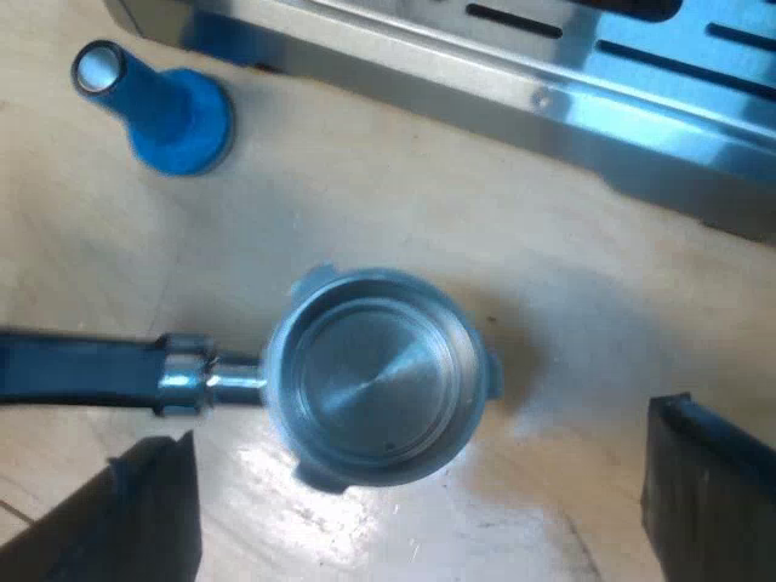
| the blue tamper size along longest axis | 7 centimeters |
